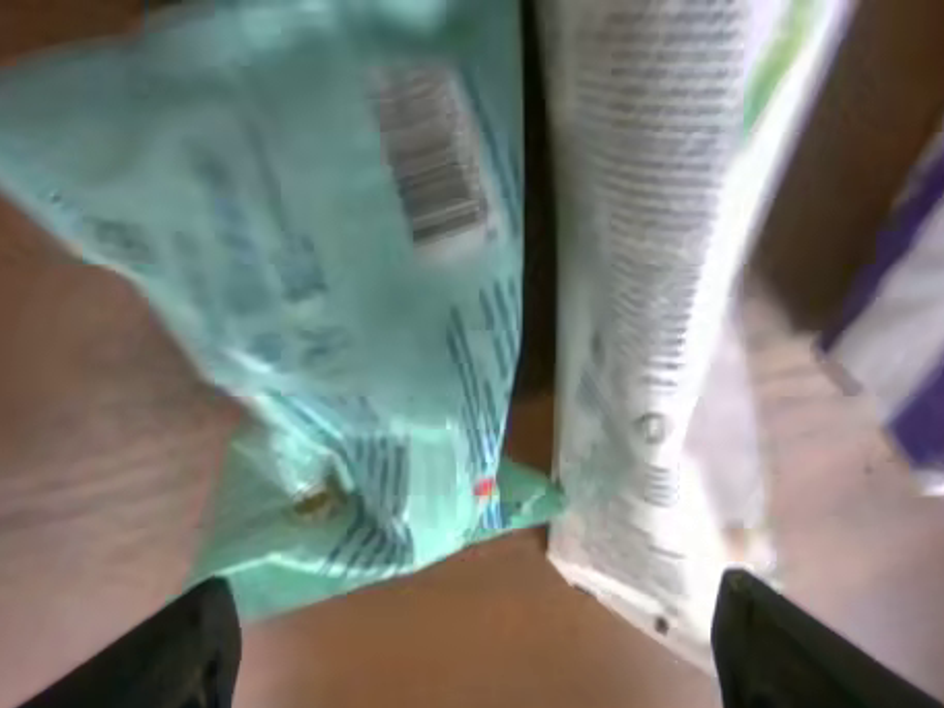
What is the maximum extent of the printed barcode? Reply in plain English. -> The overall length of the printed barcode works out to 2.4 cm.
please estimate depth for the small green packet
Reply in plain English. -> From the look of it, the small green packet is 9.1 cm from the camera.
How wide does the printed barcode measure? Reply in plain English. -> The true width of the printed barcode is 1.3 cm.
